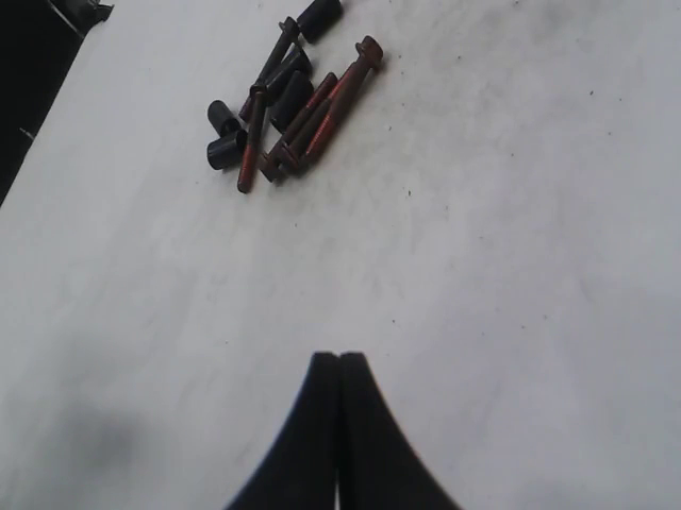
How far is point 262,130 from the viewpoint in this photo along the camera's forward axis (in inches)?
13.74

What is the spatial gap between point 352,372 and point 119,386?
0.24 metres

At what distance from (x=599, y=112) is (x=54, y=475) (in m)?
0.33

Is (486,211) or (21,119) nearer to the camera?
(486,211)

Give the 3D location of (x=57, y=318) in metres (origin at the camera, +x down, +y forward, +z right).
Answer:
(0.061, 0.376, -0.205)

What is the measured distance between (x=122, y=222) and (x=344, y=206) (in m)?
0.20

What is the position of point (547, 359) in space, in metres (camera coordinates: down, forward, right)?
(0.043, 0.179, 0.068)

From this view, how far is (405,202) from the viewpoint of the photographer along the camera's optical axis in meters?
0.26

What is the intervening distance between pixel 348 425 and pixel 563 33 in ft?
0.74

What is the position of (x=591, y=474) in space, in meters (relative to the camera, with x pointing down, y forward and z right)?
(0.072, 0.157, 0.072)

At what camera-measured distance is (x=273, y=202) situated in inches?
12.12

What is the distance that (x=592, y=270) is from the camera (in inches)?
7.33

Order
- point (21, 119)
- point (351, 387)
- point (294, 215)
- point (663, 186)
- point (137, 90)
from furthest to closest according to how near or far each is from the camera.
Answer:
point (21, 119)
point (137, 90)
point (294, 215)
point (663, 186)
point (351, 387)

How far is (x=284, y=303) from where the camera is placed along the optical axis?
261 millimetres

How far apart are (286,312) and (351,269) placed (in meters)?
0.04

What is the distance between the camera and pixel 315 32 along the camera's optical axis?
37.1cm

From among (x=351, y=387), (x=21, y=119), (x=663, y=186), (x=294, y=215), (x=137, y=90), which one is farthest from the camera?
(x=21, y=119)

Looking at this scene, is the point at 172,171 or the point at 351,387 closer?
the point at 351,387

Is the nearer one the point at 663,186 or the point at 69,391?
the point at 663,186

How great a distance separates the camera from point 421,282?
0.727 ft

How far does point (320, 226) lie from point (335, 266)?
31mm

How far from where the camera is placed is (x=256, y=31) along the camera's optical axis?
0.43 metres

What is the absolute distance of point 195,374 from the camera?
0.27m
